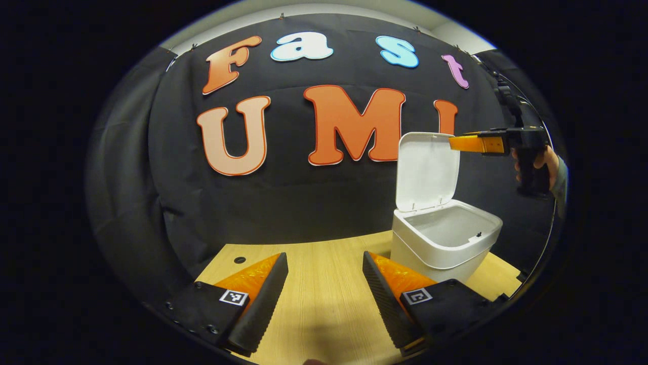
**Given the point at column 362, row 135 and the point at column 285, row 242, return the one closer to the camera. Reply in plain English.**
Closer: the point at column 362, row 135

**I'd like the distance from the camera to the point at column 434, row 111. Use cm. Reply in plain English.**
51.6 cm, roughly.

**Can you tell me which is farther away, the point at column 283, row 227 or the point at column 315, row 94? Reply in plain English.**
The point at column 283, row 227 is deeper.

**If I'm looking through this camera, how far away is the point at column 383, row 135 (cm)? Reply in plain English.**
Depth: 54.2 cm.

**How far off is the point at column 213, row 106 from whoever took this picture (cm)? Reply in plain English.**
Looks like 42.0 cm.

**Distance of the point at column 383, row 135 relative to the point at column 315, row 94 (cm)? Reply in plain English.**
I'd say 29.8 cm.

